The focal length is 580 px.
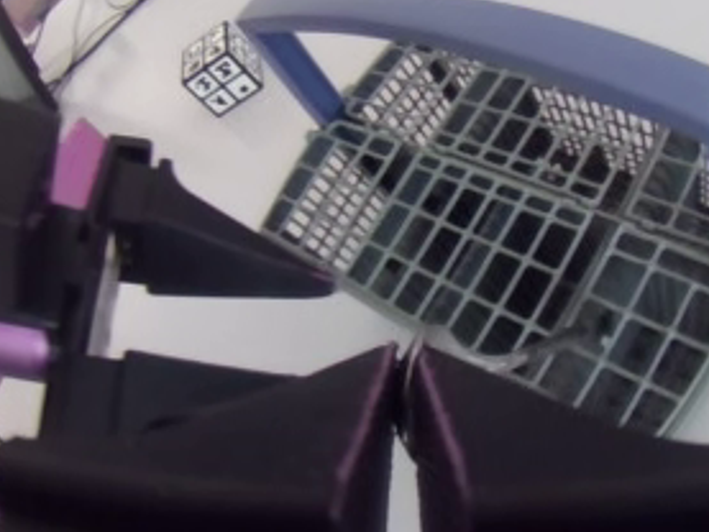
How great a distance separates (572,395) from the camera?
0.19m

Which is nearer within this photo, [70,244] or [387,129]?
[70,244]

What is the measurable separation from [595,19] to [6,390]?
0.73 m

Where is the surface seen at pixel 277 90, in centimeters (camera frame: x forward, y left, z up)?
(55.1, 7.7, 17.0)

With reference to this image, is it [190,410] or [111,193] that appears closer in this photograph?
[190,410]

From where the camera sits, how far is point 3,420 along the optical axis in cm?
58.7

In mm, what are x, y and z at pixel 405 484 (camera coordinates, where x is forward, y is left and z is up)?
(319, -27, -127)

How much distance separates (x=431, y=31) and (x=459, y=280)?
108mm

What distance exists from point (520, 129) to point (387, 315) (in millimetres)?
100

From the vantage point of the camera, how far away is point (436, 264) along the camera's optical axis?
0.790 ft

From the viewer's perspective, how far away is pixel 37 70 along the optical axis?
2.629 feet

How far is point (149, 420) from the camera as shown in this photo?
6.25 inches

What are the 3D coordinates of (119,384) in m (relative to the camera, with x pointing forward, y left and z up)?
(0.166, 0.072, -0.037)

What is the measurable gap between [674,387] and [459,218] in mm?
114

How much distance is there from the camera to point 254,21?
21.9cm

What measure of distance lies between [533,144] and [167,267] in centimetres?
16.0

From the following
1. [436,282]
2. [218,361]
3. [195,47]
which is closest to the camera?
[436,282]

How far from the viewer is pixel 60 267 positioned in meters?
0.17

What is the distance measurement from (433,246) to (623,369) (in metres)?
0.10

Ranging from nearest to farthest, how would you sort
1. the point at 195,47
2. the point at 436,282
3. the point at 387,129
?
the point at 436,282 → the point at 387,129 → the point at 195,47

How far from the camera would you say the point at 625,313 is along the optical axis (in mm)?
184

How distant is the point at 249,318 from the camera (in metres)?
0.44

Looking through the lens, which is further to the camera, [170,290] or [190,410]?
[170,290]
